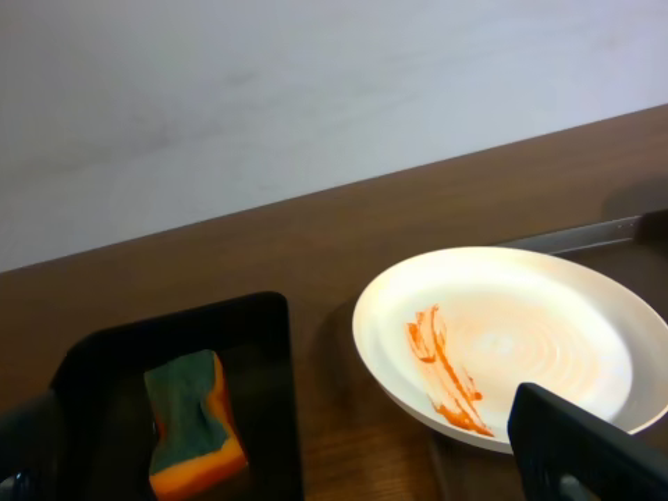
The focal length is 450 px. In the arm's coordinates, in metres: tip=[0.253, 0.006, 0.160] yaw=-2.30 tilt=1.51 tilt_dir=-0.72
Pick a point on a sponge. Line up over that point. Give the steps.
Sponge: pixel (198, 458)
Where the gripper would land: below the picture
Offset right in the picture ≈ -0.092 m
Offset up in the picture ≈ 0.106 m
Picture right, in the arm's axes = (cos(yaw), sin(yaw)) = (cos(-2.30), sin(-2.30)) = (-0.666, -0.746)
Picture up, in the arm's axes = (-sin(yaw), cos(yaw)) = (0.746, -0.666)
Move = offset right · picture right + offset up · picture up = -0.092 · (-0.666, -0.746) + 0.106 · (0.746, -0.666) = (0.140, -0.002) m
Goal = tip + move = (0.253, 0.006) + (0.140, -0.002) = (0.393, 0.004) m
Distance to move = √(0.140² + (-0.002)²) = 0.140 m
Lined up before moving (within 0.02 m)? 0.140 ≥ 0.02, so no
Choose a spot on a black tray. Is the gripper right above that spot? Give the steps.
Black tray: pixel (96, 439)
Where the gripper would land: below the picture
Offset right in the picture ≈ -0.192 m
Offset up in the picture ≈ 0.157 m
Picture right, in the arm's axes = (cos(yaw), sin(yaw)) = (cos(-2.30), sin(-2.30)) = (-0.666, -0.746)
Picture up, in the arm's axes = (-sin(yaw), cos(yaw)) = (0.746, -0.666)
Move = offset right · picture right + offset up · picture up = -0.192 · (-0.666, -0.746) + 0.157 · (0.746, -0.666) = (0.245, 0.039) m
Goal = tip + move = (0.253, 0.006) + (0.245, 0.039) = (0.498, 0.045) m
Distance to move = √(0.245² + 0.039²) = 0.248 m
Lined up (within 0.02 m)? 0.248 ≥ 0.02, so no
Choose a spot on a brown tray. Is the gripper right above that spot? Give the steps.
Brown tray: pixel (646, 249)
Where the gripper would land: below the picture
Offset right in the picture ≈ 0.252 m
Offset up in the picture ≈ 0.246 m
Picture right, in the arm's axes = (cos(yaw), sin(yaw)) = (cos(-2.30), sin(-2.30)) = (-0.666, -0.746)
Picture up, in the arm's axes = (-sin(yaw), cos(yaw)) = (0.746, -0.666)
Move = offset right · picture right + offset up · picture up = 0.252 · (-0.666, -0.746) + 0.246 · (0.746, -0.666) = (0.016, -0.352) m
Goal = tip + move = (0.253, 0.006) + (0.016, -0.352) = (0.269, -0.346) m
Distance to move = √(0.016² + (-0.352)²) = 0.352 m
Lined up (within 0.02 m)? 0.352 ≥ 0.02, so no
